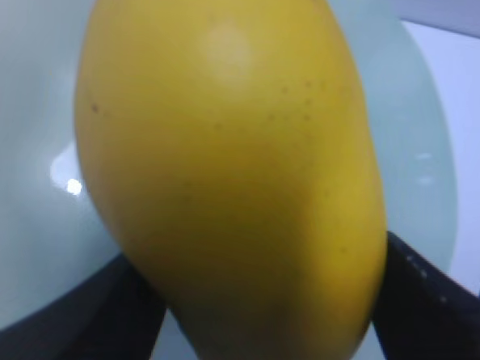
alignment offset from the gripper axis to the mango at pixel (231, 166): Left: 7 mm, then up: 47 mm
